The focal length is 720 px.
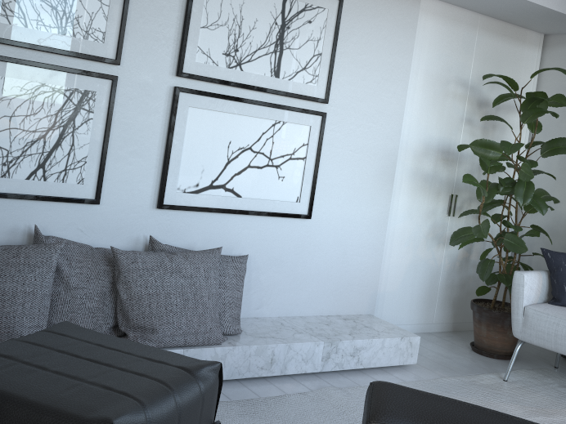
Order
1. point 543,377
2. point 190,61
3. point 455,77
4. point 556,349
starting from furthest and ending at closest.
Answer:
point 455,77 → point 543,377 → point 556,349 → point 190,61

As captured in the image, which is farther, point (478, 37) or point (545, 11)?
point (478, 37)

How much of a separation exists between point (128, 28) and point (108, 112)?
35 centimetres

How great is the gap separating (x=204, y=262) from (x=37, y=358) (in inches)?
45.4

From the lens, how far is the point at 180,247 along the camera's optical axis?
3.14m

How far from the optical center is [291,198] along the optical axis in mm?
3450

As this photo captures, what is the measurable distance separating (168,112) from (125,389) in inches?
60.7

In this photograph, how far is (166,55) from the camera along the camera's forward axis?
119 inches

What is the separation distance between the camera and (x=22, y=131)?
2.76 m

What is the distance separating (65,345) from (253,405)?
98 cm

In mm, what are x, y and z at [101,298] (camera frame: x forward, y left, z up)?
(2832, 685, -325)

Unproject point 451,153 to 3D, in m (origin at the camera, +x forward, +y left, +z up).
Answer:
(4.13, -0.97, 0.34)

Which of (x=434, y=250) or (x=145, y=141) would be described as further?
(x=434, y=250)

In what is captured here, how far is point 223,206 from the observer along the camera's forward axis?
326 cm

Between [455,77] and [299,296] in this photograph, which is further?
[455,77]

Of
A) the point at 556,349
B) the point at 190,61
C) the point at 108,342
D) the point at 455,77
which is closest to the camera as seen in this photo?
the point at 108,342

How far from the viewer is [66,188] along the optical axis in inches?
114

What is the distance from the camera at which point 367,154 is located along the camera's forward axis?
12.1ft

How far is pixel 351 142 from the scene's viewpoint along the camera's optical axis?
11.8 ft

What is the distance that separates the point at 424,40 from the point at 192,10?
4.75 feet

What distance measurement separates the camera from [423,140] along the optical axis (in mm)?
4002

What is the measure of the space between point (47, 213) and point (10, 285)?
0.37 meters

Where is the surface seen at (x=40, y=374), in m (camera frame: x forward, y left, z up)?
(1.81, 0.58, -0.38)
